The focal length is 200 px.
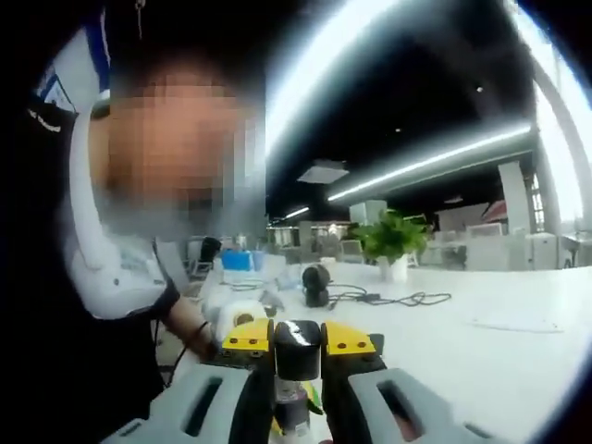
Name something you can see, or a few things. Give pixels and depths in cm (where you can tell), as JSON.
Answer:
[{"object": "bottle", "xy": [293, 407]}, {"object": "black cap", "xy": [297, 350], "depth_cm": 8.2}, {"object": "potted plant", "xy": [393, 241], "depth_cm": 81.4}]

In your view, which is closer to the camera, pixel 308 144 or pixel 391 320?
pixel 391 320

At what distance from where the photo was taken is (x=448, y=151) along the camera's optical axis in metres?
2.958

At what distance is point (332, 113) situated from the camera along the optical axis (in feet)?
8.309

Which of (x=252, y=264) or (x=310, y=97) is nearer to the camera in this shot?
(x=252, y=264)

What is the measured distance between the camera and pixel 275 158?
391.6cm

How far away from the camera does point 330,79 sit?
183.1 cm

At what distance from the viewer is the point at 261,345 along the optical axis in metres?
0.074

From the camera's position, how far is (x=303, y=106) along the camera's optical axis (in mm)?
2380

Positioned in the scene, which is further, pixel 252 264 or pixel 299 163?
pixel 299 163

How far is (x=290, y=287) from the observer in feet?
2.862

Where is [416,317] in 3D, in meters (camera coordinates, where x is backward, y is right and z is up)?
(-0.427, 0.296, -0.233)

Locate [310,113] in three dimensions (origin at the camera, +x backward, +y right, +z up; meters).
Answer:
(-2.534, 0.068, 1.732)

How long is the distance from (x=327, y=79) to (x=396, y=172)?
2.933 m

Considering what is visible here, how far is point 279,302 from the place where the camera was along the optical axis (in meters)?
0.628

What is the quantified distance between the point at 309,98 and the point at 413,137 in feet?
6.650

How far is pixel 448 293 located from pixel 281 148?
3611 mm

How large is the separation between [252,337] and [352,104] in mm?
2965
